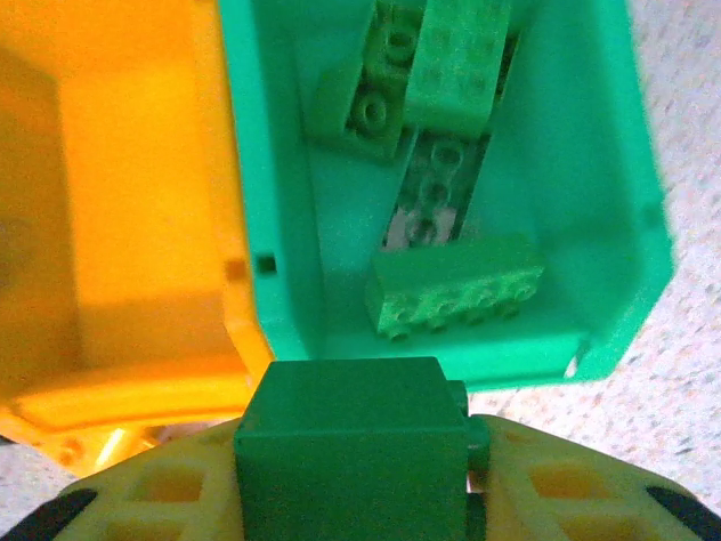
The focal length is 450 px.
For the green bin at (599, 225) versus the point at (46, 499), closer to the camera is the green bin at (599, 225).
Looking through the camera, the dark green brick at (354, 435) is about 7.2 centimetres away.
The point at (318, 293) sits 18.7 centimetres from the camera.
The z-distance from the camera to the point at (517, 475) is 6.6 centimetres.
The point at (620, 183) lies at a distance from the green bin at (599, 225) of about 1.8 centimetres.
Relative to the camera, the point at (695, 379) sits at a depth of 19.7 centimetres.
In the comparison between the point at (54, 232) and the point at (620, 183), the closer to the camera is the point at (620, 183).
